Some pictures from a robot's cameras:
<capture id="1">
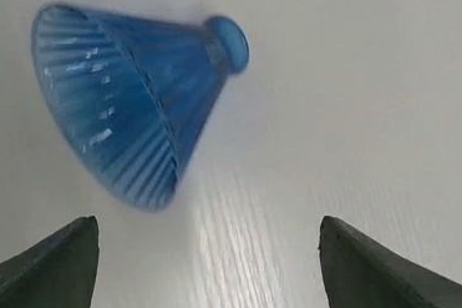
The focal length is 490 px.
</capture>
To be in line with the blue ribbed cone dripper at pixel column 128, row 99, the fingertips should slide 1.5 inches left.
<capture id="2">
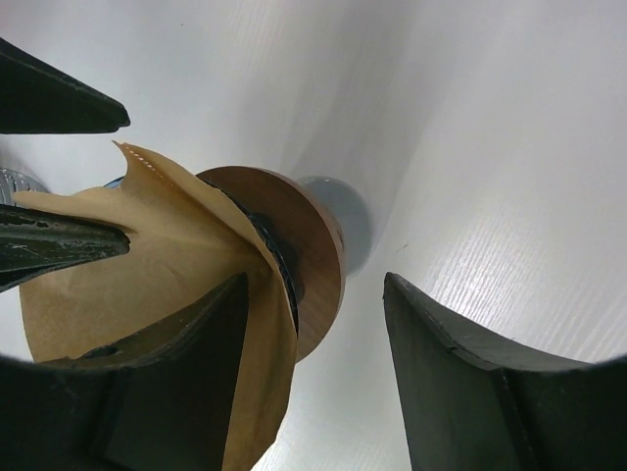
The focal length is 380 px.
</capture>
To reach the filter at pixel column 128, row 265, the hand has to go left.
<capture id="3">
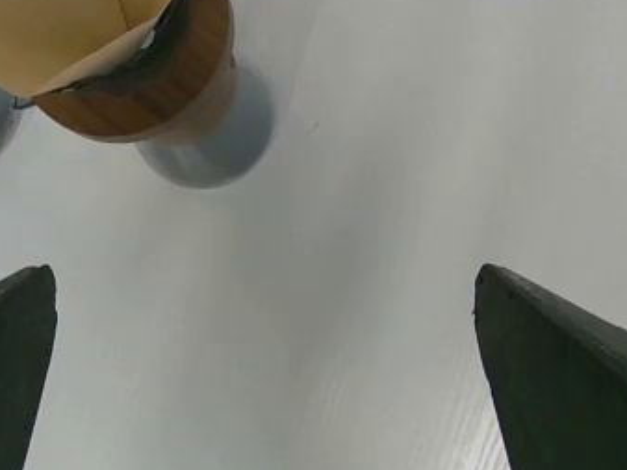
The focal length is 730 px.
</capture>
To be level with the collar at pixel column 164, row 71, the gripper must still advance 6.1 inches.
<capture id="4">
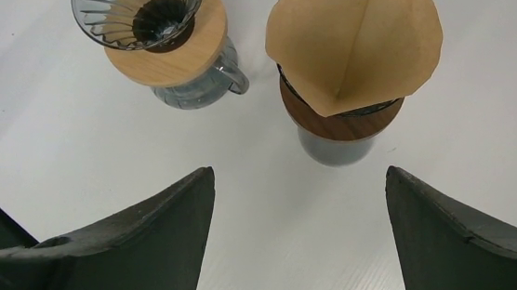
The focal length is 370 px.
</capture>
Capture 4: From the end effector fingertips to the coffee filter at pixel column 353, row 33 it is 5.8 inches.
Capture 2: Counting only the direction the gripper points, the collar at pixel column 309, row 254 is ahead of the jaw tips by 0.7 inches.
